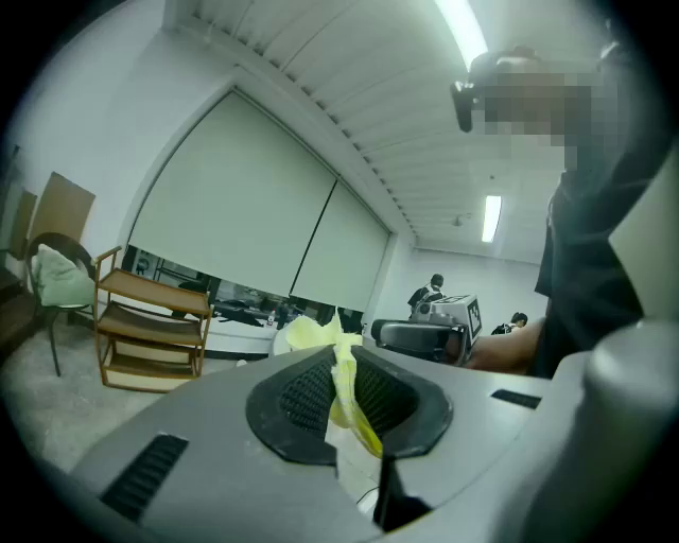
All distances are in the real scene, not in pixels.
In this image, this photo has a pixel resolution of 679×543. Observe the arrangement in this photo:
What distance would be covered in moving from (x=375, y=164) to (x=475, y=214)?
1.907 metres

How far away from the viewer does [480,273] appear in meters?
2.949

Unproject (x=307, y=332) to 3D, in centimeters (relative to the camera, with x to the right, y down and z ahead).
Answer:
(-2.9, 5.2, 12.4)

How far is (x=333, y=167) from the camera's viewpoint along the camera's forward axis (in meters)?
2.018

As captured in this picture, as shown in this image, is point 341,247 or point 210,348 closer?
point 210,348

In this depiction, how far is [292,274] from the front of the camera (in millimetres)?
1871

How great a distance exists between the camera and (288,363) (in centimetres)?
7.4

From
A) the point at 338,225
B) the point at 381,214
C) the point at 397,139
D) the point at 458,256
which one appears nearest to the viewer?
the point at 397,139

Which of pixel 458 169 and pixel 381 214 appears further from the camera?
pixel 381 214

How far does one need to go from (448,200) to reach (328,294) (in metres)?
2.449

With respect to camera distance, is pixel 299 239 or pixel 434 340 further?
pixel 299 239

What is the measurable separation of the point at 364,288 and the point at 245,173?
2531mm

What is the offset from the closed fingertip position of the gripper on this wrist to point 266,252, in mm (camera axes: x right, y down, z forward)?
(-815, -225, 1510)

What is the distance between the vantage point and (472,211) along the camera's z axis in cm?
217.5

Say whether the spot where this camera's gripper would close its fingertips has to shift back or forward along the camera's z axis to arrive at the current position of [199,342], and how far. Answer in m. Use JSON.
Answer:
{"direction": "forward", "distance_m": 0.615}

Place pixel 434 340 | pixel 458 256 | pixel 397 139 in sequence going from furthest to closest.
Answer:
pixel 458 256, pixel 397 139, pixel 434 340

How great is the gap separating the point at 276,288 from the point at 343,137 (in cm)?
207.8

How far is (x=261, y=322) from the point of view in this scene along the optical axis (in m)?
1.551

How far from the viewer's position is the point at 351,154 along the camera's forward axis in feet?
6.202

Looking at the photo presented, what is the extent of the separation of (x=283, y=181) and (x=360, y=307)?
239.1cm

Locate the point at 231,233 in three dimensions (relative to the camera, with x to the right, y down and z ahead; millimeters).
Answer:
(-1054, -336, 1339)

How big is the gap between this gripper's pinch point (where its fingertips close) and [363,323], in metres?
3.160

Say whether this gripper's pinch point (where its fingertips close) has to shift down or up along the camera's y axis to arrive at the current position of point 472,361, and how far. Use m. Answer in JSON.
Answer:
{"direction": "down", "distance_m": 0.077}

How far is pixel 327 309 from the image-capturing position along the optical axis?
2.518m

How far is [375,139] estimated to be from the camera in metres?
1.683

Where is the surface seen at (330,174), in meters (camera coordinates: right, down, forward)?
(-0.162, -1.316, 2.037)

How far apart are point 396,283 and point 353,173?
245.6 centimetres
